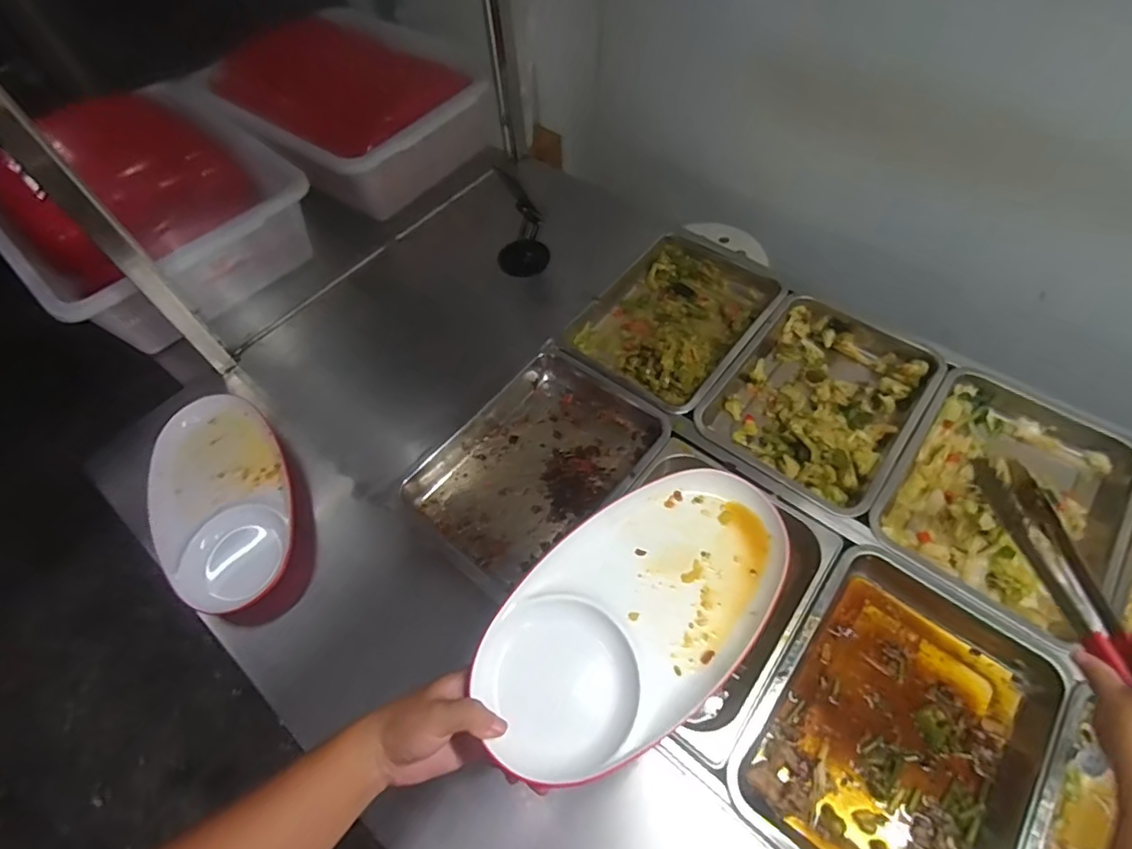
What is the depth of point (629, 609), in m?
0.48
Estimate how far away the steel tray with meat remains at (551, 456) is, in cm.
81.7
